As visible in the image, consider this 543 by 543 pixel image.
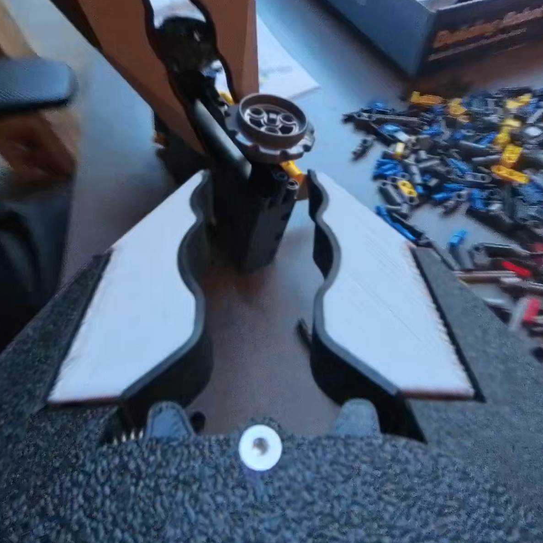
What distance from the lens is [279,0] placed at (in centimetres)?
36.9

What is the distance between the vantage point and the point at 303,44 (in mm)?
330

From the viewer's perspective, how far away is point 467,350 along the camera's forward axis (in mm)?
74

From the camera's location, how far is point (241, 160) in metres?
0.163

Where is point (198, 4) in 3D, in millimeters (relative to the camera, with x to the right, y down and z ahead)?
(-32, -116, 141)

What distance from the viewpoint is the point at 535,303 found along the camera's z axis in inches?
8.31

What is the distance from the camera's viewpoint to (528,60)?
0.313 meters

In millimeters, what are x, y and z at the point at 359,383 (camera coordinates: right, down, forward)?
(16, 19, 72)

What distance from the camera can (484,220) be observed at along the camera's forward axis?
240 millimetres

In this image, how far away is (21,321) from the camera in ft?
0.967

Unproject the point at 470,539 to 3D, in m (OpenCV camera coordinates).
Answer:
(0.023, 0.031, 0.050)

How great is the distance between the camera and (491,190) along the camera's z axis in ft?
0.811

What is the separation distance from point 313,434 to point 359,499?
0.147 metres
